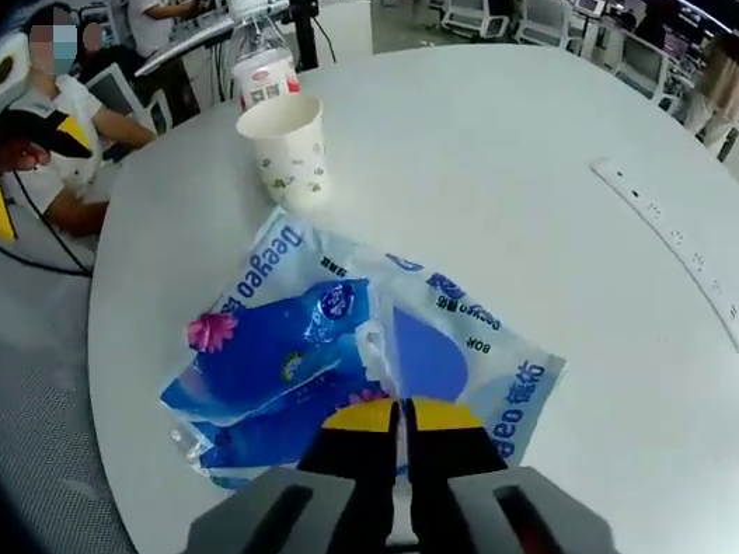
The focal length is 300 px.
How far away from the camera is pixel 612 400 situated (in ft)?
0.436

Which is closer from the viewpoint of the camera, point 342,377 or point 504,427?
point 504,427

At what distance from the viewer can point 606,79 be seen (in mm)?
449

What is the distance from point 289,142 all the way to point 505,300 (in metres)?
0.176

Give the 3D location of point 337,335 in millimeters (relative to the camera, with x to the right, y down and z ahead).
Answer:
(-18, 32, 158)

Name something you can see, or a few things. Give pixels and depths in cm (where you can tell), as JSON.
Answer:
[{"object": "strip", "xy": [668, 247]}, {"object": "packet", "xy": [310, 359], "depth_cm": 15.5}, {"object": "cup", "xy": [288, 150], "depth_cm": 18.0}]

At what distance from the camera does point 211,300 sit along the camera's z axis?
20.1 cm

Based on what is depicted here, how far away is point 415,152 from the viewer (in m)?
0.270

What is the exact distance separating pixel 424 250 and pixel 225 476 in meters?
0.201

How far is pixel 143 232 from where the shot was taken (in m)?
0.254

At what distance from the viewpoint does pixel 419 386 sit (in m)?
0.150

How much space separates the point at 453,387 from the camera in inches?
5.81

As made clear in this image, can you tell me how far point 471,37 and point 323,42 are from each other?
1.849 metres

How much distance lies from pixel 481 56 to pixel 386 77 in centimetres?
25.5

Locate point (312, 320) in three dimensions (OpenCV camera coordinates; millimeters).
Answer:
(-32, 24, 164)

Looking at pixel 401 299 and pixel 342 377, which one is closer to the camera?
pixel 342 377

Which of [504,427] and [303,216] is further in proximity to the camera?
[303,216]

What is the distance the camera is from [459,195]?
23.4 cm
